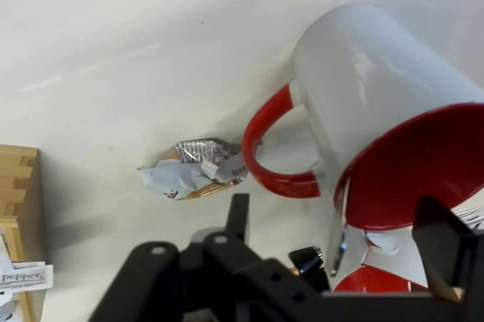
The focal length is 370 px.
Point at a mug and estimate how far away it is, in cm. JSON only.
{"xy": [415, 133], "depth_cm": 20.7}
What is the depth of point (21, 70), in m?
0.209
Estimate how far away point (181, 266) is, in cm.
11.2
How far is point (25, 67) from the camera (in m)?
0.209
